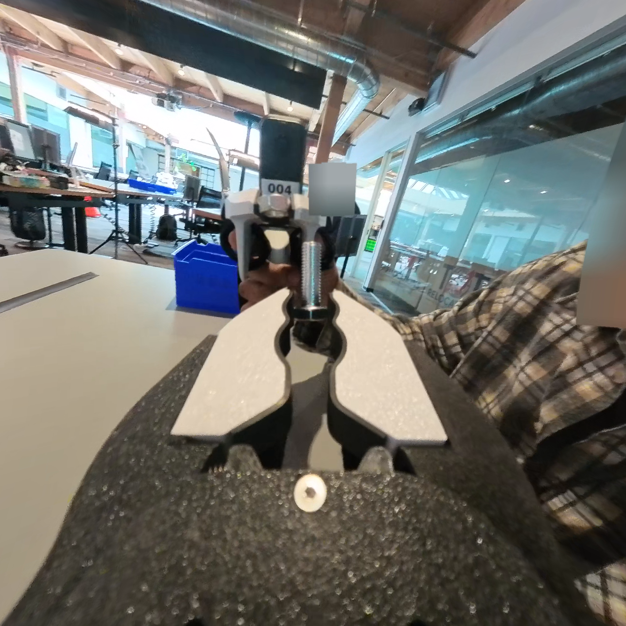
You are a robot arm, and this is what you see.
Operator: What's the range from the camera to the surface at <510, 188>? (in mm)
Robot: 2558 mm
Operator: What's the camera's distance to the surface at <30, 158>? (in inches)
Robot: 98.3 in
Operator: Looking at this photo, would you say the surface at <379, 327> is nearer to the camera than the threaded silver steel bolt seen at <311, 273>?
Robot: yes
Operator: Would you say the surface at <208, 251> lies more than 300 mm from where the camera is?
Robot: yes
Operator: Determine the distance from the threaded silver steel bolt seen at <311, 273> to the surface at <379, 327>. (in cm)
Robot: 4.4 cm
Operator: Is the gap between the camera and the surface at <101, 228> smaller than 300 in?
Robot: yes
